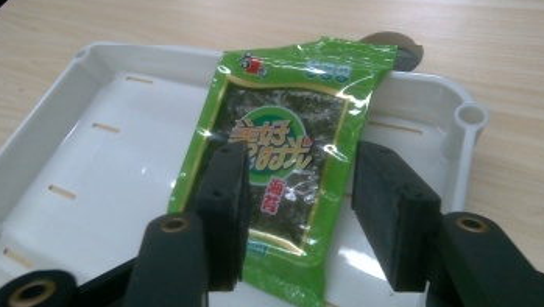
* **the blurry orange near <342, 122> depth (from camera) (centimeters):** no blurry orange in view
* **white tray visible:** yes
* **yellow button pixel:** yellow button not visible
